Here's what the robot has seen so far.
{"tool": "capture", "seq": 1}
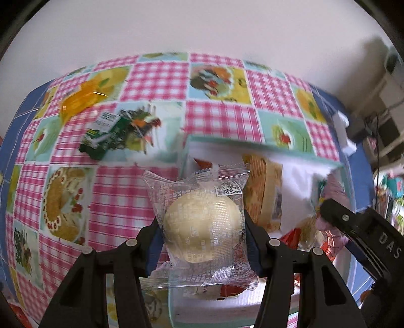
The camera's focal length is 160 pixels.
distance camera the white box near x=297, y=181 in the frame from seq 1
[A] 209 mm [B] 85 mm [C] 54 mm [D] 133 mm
A
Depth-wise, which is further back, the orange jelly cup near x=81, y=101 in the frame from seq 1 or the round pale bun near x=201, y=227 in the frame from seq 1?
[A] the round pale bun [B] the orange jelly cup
B
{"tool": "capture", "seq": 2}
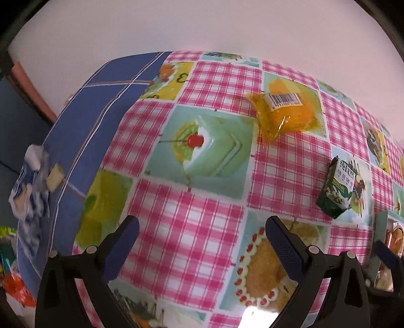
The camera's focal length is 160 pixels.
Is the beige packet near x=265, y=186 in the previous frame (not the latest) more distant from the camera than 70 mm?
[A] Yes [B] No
A
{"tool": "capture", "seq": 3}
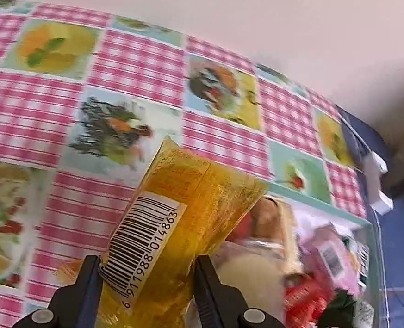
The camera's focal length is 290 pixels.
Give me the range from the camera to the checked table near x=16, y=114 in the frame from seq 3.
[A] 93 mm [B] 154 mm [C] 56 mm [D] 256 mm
D
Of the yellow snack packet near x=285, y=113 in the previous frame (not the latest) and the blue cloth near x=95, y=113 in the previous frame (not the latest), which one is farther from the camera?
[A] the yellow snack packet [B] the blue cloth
B
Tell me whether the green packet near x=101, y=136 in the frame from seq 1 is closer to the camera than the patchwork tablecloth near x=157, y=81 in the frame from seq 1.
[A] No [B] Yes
B
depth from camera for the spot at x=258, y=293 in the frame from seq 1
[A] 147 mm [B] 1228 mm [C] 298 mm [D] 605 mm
A
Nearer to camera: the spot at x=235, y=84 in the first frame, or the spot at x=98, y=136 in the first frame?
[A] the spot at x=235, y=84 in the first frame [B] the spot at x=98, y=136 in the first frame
B
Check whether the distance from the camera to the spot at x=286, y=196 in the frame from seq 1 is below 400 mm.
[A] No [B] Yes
B
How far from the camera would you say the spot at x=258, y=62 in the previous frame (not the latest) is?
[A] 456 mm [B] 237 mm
B
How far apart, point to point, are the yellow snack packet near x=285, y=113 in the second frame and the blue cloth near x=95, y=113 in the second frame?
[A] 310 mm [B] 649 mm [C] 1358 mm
A
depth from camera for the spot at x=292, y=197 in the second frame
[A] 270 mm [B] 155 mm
B
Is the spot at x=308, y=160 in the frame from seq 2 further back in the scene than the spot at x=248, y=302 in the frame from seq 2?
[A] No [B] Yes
B
